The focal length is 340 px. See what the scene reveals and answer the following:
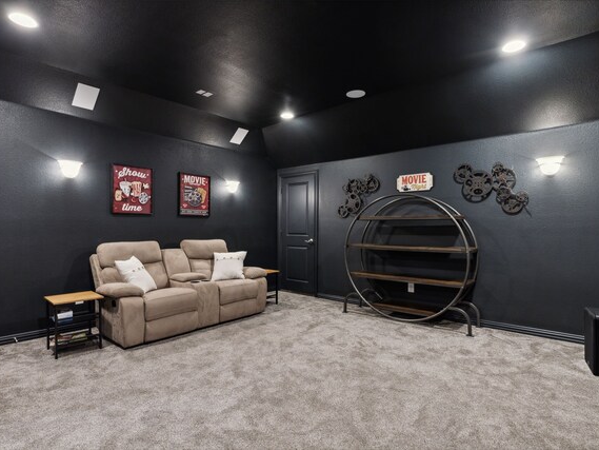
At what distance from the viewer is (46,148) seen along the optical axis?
11.4ft

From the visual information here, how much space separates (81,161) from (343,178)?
3.51m

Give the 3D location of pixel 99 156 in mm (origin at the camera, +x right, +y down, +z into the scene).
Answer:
(-2354, -805, 3885)

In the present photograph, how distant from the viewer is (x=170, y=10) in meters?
2.37

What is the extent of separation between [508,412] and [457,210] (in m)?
2.60

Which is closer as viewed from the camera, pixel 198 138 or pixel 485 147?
pixel 485 147

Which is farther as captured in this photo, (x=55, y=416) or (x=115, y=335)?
(x=115, y=335)

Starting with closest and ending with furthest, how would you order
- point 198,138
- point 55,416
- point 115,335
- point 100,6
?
1. point 55,416
2. point 100,6
3. point 115,335
4. point 198,138

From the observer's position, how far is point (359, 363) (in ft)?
9.35

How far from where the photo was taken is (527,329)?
12.1ft

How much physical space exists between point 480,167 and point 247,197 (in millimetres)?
3425

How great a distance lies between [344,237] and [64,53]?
3998 mm

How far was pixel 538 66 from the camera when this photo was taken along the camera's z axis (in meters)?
3.13

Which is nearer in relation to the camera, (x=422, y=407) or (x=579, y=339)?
(x=422, y=407)

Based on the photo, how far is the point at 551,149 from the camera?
3.58m

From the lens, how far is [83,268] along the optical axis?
12.3 ft

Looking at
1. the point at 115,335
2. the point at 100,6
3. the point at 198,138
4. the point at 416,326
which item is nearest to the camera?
the point at 100,6

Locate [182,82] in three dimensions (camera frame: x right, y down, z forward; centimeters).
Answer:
(-126, -153, 358)

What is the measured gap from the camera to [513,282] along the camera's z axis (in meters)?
3.81

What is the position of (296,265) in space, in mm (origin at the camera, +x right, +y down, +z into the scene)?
(-59, 693, 5813)

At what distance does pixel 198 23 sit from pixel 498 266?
154 inches

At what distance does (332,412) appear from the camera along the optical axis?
6.82 feet

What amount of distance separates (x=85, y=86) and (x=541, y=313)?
17.9 feet
